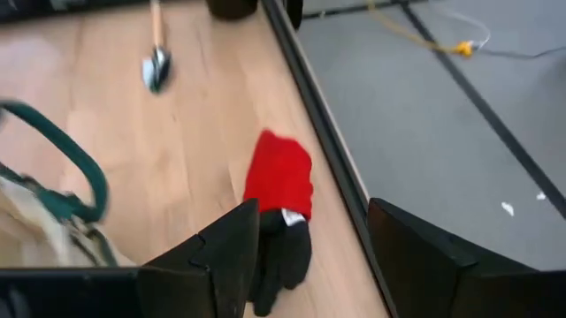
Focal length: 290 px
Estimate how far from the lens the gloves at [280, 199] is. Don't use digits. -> twenty-five centimetres
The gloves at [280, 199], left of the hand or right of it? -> left
